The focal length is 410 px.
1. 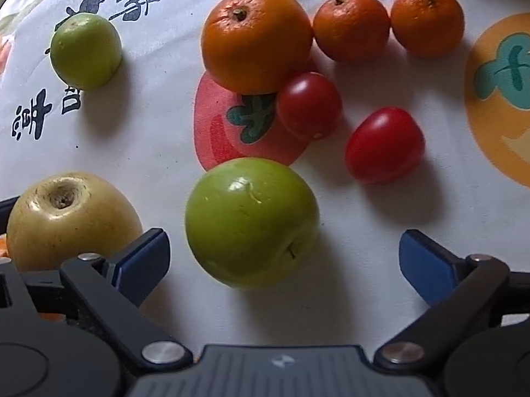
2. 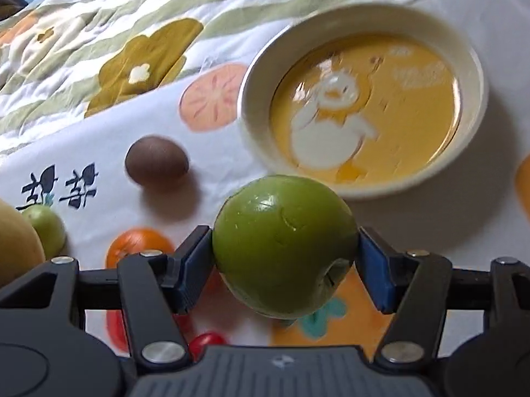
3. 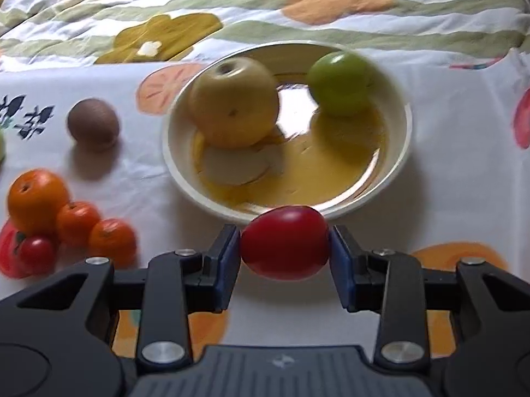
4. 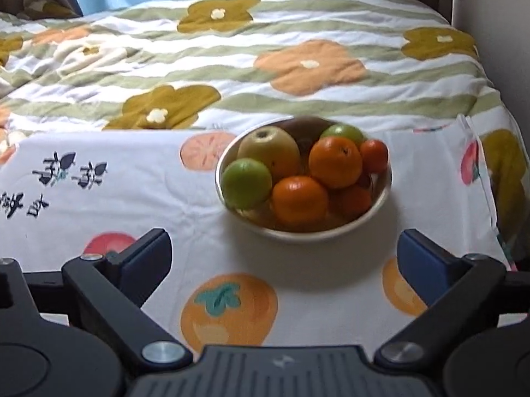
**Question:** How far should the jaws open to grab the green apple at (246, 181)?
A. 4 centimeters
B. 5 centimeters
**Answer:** B

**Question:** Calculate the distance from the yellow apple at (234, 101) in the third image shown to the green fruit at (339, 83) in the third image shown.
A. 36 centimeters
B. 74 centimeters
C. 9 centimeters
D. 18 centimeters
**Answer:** C

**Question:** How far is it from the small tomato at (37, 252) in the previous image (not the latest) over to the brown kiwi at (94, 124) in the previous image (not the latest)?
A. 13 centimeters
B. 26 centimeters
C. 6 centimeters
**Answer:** A

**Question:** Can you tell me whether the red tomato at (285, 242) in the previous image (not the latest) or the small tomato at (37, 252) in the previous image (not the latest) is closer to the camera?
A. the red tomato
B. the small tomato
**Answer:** A

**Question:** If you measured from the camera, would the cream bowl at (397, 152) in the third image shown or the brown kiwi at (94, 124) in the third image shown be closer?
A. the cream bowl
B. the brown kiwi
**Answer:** A

